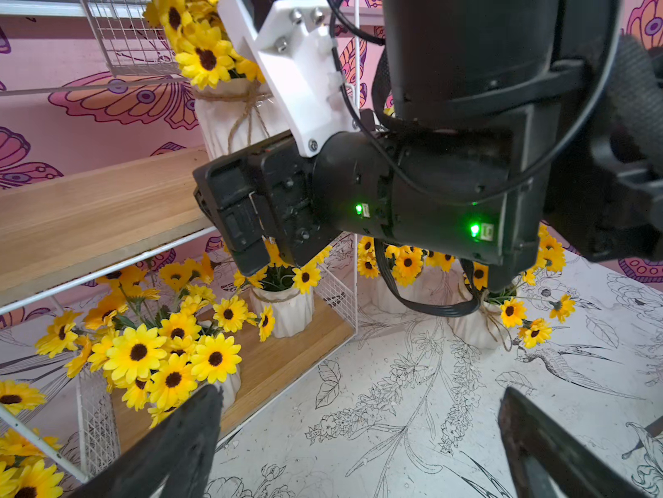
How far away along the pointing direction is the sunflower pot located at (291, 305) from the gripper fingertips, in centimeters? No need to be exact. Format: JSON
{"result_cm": 25}

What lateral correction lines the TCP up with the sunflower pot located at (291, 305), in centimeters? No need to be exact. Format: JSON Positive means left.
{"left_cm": 9}

